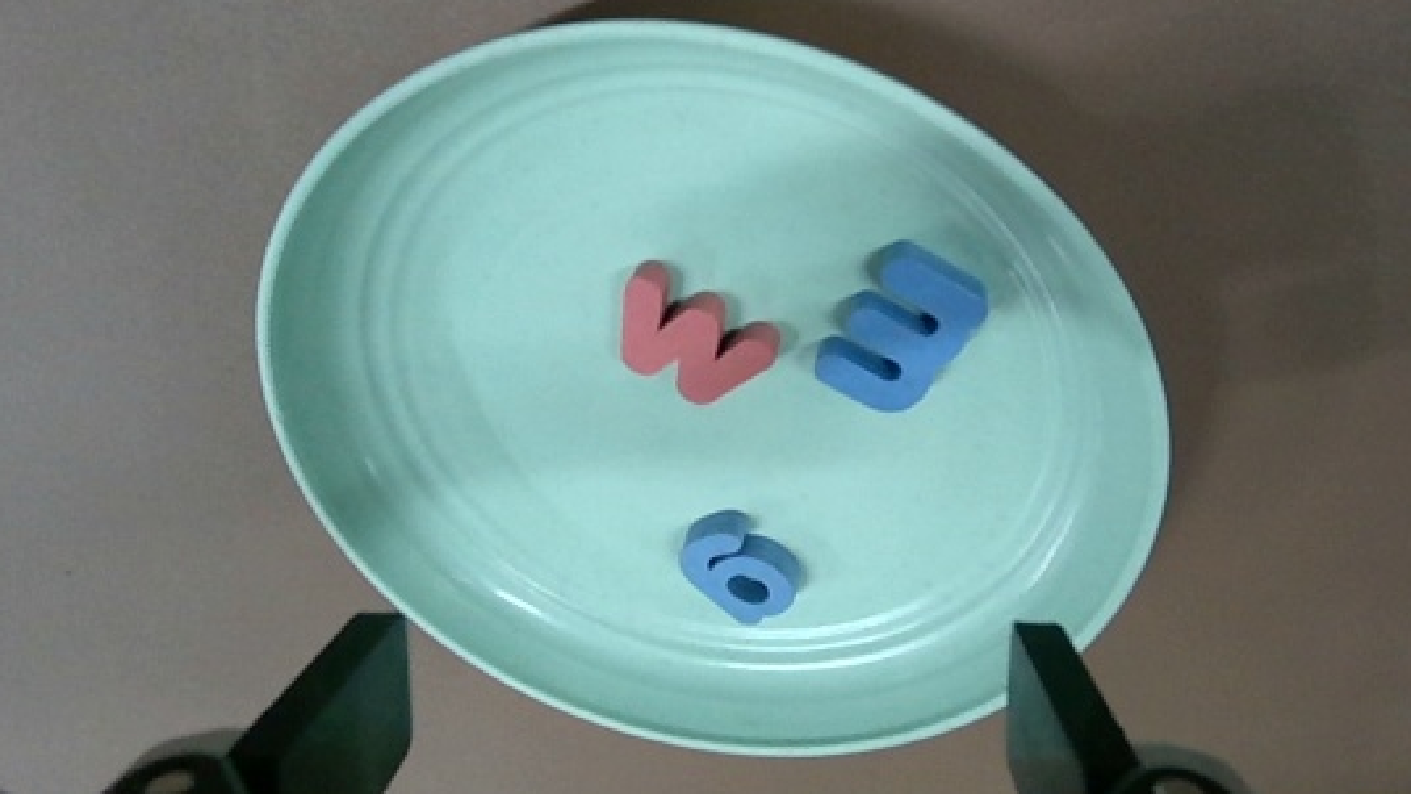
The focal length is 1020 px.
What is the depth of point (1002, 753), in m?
0.300
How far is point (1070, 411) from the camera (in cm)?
22.0
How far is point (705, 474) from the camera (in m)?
0.255
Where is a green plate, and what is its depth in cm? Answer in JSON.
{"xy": [508, 479], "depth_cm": 26.6}
